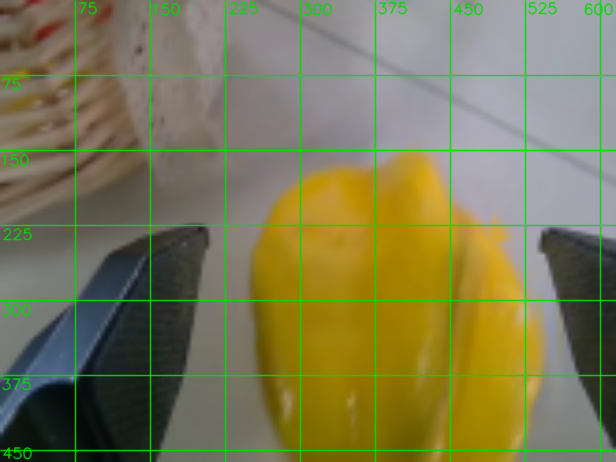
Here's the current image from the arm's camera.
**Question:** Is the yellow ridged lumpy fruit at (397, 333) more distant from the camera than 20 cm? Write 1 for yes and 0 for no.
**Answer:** 0

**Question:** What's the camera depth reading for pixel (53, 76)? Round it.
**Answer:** 13 cm

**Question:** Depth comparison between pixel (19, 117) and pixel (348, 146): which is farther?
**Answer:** pixel (348, 146)

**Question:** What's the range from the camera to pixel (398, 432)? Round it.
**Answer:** 8 cm

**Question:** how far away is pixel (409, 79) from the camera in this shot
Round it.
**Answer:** 23 cm

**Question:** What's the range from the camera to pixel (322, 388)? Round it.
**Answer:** 8 cm

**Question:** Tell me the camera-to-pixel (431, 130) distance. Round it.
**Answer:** 21 cm

